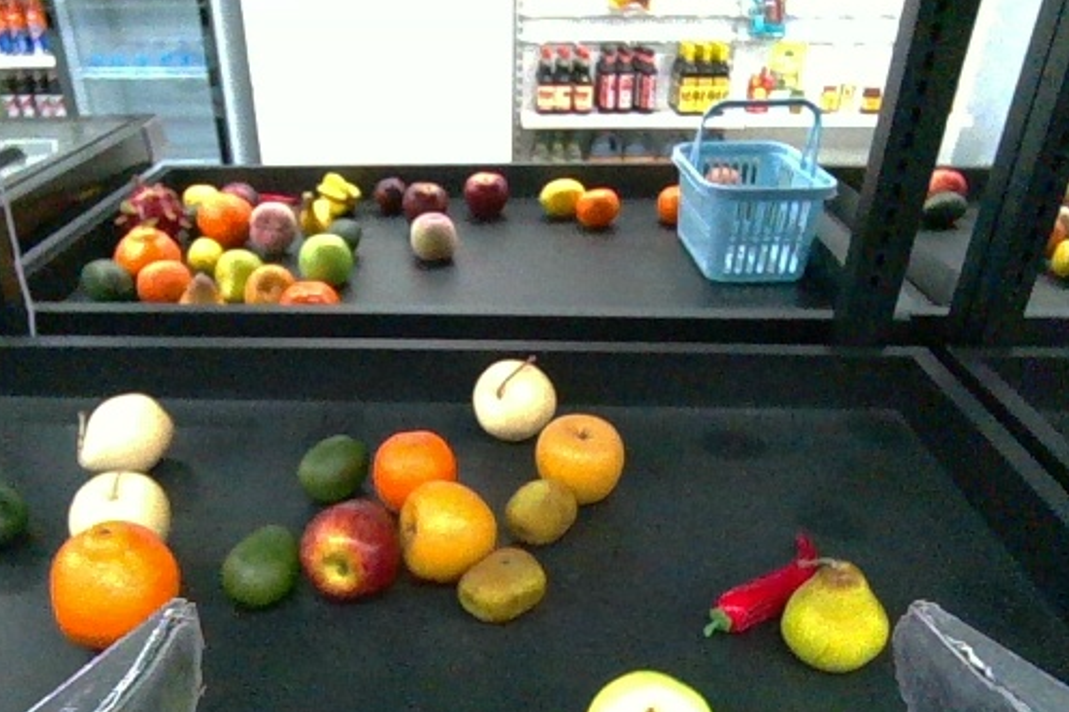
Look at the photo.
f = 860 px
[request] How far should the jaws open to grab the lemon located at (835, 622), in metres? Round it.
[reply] 0.07 m
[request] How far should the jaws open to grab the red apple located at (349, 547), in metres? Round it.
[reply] 0.08 m
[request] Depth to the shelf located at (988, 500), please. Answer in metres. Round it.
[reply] 0.80 m
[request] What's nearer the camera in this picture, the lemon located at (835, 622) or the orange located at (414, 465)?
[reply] the lemon
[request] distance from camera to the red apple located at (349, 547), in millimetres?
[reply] 681 mm
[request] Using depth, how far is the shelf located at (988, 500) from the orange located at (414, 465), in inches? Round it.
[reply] 21 in
